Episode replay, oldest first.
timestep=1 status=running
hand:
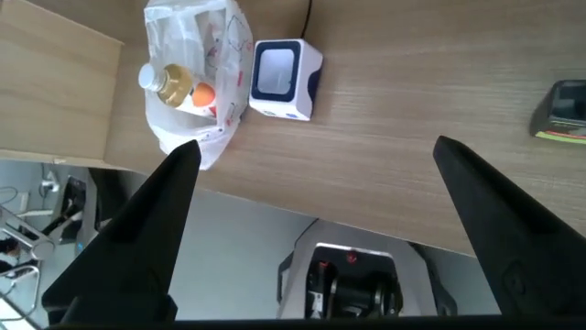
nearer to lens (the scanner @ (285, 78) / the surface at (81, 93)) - The scanner @ (285, 78).
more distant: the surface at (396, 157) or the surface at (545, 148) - The surface at (396, 157).
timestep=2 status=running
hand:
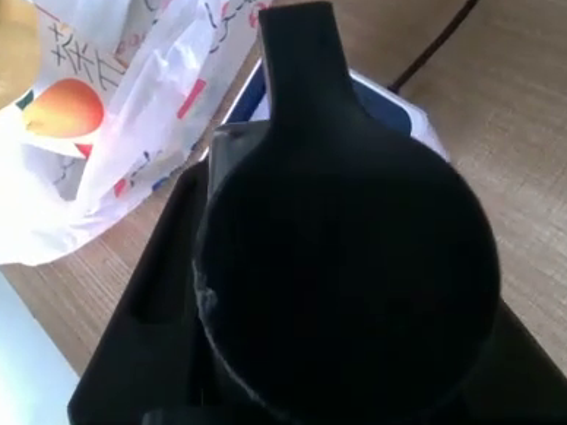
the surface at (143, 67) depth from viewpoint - 0.26 m.
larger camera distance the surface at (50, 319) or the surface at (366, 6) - The surface at (50, 319).
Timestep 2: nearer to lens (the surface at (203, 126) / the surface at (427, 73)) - The surface at (427, 73).
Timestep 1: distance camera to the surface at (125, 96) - 0.78 m.
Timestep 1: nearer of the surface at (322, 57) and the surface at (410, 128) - The surface at (410, 128).
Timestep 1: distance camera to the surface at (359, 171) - 0.43 m.
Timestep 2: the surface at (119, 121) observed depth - 0.26 m.
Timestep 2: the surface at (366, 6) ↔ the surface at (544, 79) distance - 0.11 m.
